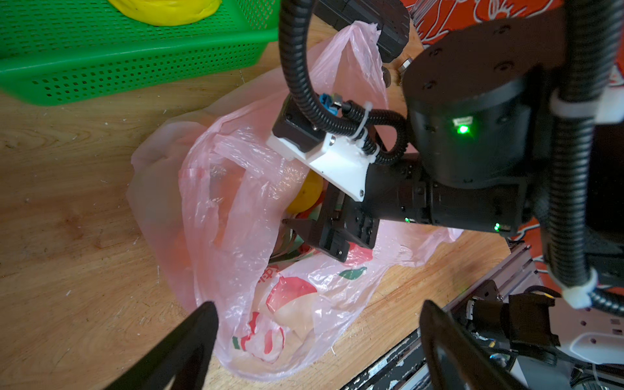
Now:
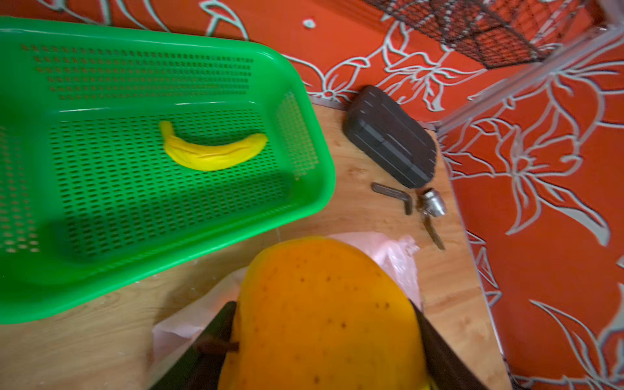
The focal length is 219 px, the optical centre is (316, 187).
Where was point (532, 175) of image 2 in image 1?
hidden
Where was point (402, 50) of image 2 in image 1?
out of view
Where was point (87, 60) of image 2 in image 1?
out of view
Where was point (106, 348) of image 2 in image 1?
[87, 176]
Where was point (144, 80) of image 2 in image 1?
out of view
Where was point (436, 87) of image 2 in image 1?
out of view
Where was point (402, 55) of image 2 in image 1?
out of view
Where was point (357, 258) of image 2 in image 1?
moved
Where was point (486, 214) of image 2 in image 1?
hidden
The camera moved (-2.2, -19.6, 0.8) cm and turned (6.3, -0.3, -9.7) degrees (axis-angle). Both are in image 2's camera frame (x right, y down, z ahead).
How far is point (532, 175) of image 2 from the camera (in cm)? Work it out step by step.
In image 1: hidden, so can't triangulate
Depth by eye ≈ 56.6 cm
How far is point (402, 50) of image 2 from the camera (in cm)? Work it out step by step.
In image 1: out of view, so can't triangulate
Depth by eye ≈ 45.0 cm
